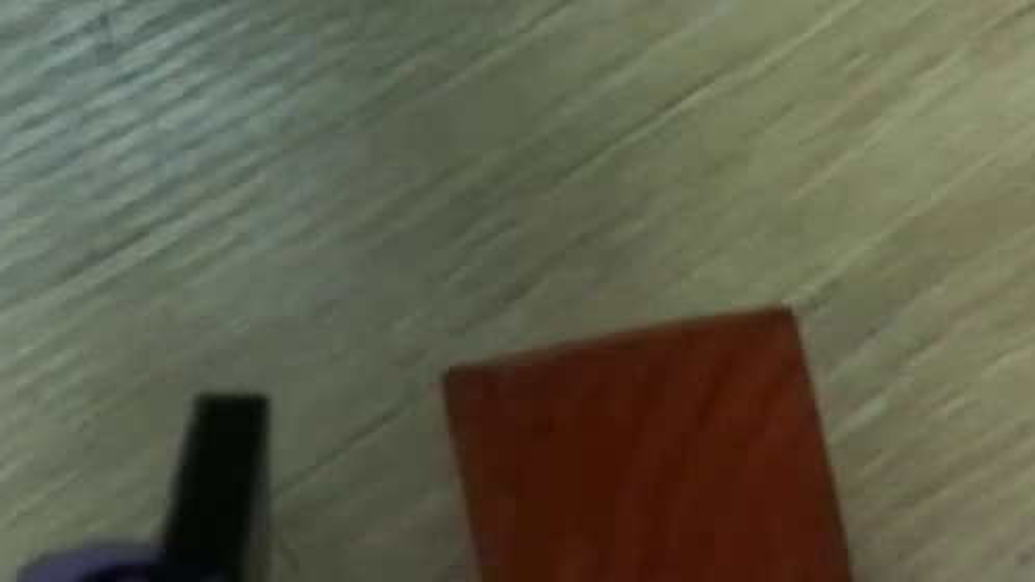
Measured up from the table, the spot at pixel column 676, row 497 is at three centimetres.
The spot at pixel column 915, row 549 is zero centimetres above the table.
